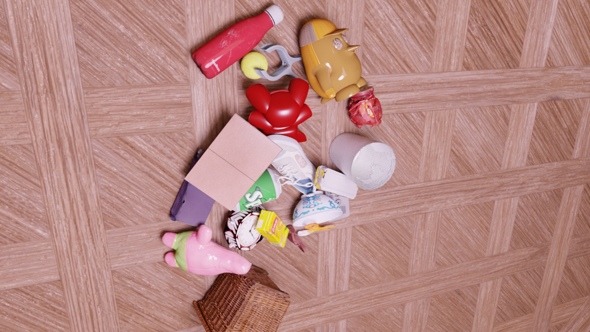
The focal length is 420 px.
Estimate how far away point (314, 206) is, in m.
1.169
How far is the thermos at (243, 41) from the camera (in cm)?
99.6
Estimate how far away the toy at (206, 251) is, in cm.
110.5
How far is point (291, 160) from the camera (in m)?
1.052
